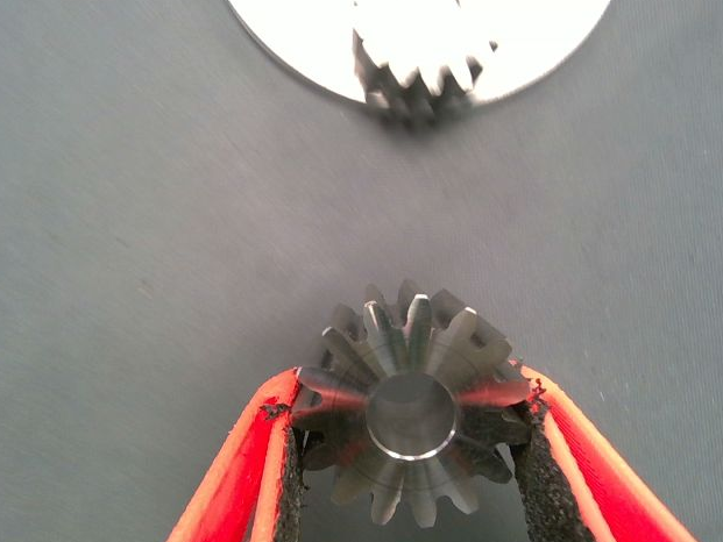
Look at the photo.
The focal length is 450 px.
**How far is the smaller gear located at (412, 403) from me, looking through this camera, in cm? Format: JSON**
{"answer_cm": 8.3}

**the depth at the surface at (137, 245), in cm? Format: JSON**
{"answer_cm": 14.4}

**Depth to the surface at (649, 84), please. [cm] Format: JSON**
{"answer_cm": 15.9}

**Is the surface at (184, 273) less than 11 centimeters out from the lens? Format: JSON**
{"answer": false}

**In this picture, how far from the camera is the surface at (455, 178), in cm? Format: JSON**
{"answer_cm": 15.0}

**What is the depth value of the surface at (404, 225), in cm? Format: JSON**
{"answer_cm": 14.9}

